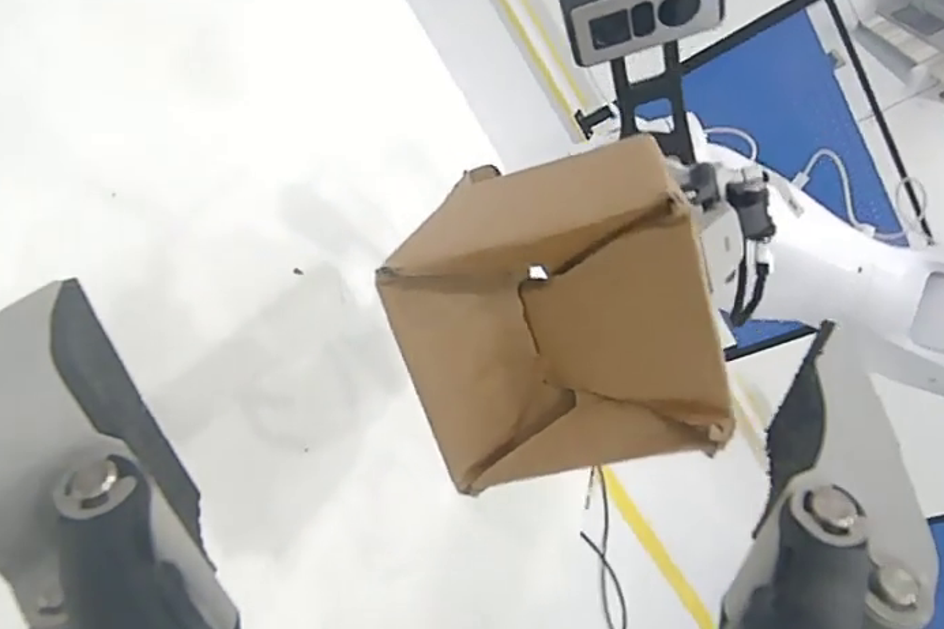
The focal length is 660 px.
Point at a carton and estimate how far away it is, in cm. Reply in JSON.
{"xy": [557, 323], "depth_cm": 19.6}
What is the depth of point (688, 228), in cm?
16.0
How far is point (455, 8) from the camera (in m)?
2.477
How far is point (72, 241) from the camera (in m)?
0.276
